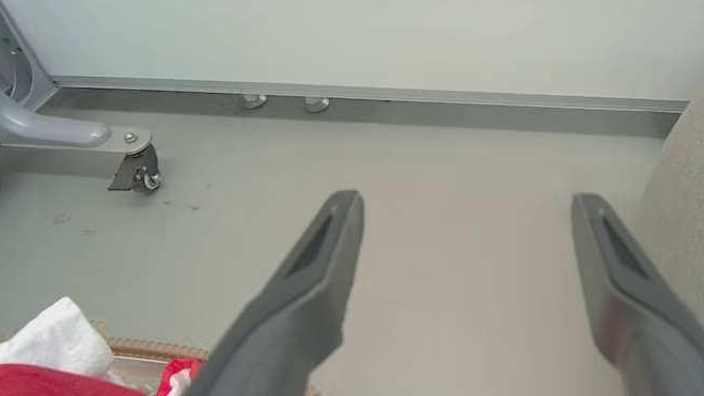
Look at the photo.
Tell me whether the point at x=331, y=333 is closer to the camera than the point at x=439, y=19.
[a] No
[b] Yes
[b] Yes
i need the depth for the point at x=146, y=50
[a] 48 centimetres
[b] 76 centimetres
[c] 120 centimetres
[b] 76 centimetres
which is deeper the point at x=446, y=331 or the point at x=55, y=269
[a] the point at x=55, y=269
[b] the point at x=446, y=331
[a] the point at x=55, y=269
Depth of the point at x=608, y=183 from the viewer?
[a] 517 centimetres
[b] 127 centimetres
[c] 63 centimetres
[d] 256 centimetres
[c] 63 centimetres
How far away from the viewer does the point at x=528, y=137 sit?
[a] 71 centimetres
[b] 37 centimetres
[a] 71 centimetres
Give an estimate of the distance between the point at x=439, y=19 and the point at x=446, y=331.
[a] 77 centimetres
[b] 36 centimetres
[b] 36 centimetres
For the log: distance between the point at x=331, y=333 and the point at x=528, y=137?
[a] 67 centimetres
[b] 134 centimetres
[a] 67 centimetres
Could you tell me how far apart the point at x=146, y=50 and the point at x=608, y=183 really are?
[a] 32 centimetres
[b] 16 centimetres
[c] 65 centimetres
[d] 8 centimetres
[c] 65 centimetres
